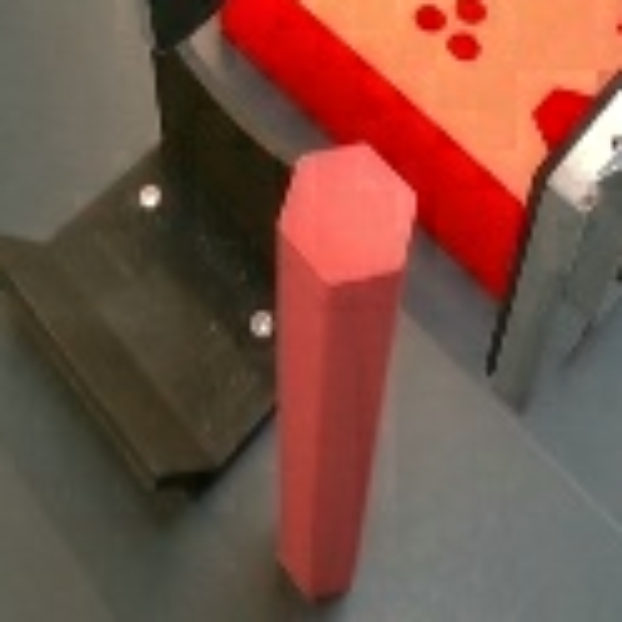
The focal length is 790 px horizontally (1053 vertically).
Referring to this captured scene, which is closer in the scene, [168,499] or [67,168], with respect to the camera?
[168,499]

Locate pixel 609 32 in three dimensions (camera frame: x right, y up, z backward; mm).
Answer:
(138, 97, -362)

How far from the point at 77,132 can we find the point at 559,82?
0.23m

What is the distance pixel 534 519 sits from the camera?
309 mm

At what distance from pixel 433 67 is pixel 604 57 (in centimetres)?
7.9

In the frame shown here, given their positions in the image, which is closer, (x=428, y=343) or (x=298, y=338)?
(x=298, y=338)

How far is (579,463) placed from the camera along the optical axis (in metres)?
0.32

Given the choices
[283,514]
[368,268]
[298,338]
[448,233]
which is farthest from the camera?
[448,233]

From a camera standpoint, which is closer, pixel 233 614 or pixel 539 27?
pixel 233 614

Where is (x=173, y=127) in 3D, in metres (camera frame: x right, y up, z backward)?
(-0.064, 0.064, -0.363)

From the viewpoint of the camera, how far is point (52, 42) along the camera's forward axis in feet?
1.38

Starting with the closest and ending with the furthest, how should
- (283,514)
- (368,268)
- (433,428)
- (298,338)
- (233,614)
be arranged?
(368,268), (298,338), (283,514), (233,614), (433,428)

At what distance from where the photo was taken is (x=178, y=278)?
0.35 m

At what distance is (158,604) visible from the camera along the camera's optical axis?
290mm

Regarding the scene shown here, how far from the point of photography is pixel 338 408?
0.669ft

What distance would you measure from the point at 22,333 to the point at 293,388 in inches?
7.02

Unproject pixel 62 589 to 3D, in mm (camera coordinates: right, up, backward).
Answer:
(-93, -78, -290)

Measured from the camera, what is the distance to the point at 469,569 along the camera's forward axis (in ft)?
0.98

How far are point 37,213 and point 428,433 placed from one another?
198mm

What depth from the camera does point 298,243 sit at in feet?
0.57

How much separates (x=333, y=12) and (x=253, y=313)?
0.11 metres

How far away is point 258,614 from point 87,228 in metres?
0.16

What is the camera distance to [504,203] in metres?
0.32
